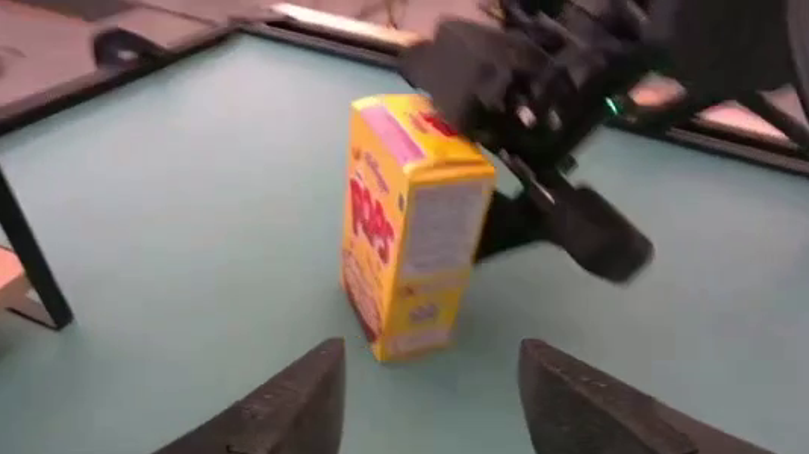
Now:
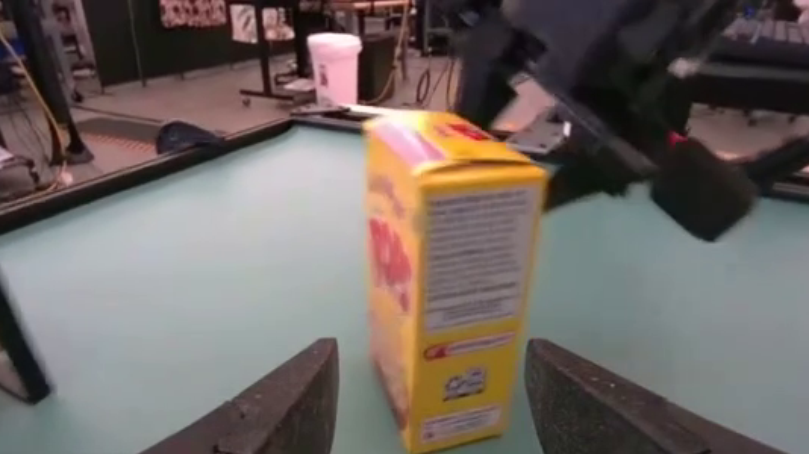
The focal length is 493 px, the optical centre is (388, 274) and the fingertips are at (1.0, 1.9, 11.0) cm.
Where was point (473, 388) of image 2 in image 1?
[430, 315]
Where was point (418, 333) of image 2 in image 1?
[395, 280]
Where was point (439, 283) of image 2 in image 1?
[414, 246]
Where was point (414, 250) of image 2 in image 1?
[398, 224]
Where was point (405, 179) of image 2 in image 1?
[390, 167]
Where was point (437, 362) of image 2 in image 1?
[407, 299]
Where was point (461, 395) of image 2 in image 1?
[421, 321]
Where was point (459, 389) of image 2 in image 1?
[421, 317]
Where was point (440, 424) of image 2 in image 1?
[404, 341]
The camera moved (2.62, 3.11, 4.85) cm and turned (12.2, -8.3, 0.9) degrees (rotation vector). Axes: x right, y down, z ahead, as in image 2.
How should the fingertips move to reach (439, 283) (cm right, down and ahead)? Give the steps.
In image 1: (414, 246)
Lens distortion: small
With the camera's turn undone = (414, 246) rotated by (-12.2, 8.3, -0.9) degrees = (488, 351)
Parallax in y = 351 - 283 = 68 px
Pixels from centre = 351 - 274 = 77 px
Depth = (focal length * move down - pixels from centre * move ahead) / parallax = (493 * 3.11 - 77 * 4.85) / 68 = (1533.23 - 373.45) / 68 = 1159.78 / 68 = 17.1 cm
Right of the camera = (x - centre x) * depth / focal length = (439 - 388) * 17.1 / 493 = 1.8 cm
Down from the camera = (y - centre y) * depth / focal length = (283 - 274) * 17.1 / 493 = 0.3 cm
From the fingertips = (right, down, depth) - fingertips = (1.8, 0.3, 17.1) - (1.0, 1.9, 11.0) = (0.8, -1.6, 6.1) cm
Between the fingers? no
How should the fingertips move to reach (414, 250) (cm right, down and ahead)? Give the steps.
In image 1: (398, 224)
Lens distortion: small
With the camera's turn undone = (398, 224) rotated by (-12.2, 8.3, -0.9) degrees = (471, 329)
Parallax in y = 329 - 250 = 79 px
Pixels from centre = 329 - 274 = 55 px
Depth = (focal length * move down - pixels from centre * move ahead) / parallax = (493 * 3.11 - 55 * 4.85) / 79 = (1533.23 - 266.75) / 79 = 1266.48 / 79 = 16.0 cm
Right of the camera = (x - centre x) * depth / focal length = (414 - 388) * 16.0 / 493 = 0.8 cm
Down from the camera = (y - centre y) * depth / focal length = (250 - 274) * 16.0 / 493 = -0.8 cm
From the fingertips = (right, down, depth) - fingertips = (0.8, -0.8, 16.0) - (1.0, 1.9, 11.0) = (-0.2, -2.7, 5.0) cm
Between the fingers? no
